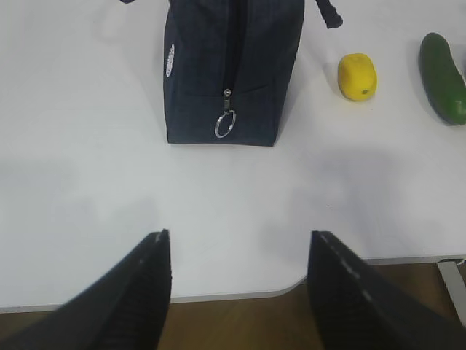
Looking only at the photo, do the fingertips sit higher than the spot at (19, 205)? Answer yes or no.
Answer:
no
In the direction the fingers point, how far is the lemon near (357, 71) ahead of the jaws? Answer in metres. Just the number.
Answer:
0.380
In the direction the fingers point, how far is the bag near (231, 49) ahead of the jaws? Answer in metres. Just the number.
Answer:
0.224
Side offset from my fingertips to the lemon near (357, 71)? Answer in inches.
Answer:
right by 6.2
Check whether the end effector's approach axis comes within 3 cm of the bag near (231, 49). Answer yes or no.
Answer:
no
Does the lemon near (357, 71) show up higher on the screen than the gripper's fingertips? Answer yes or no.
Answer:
yes
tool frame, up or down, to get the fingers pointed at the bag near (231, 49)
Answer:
up
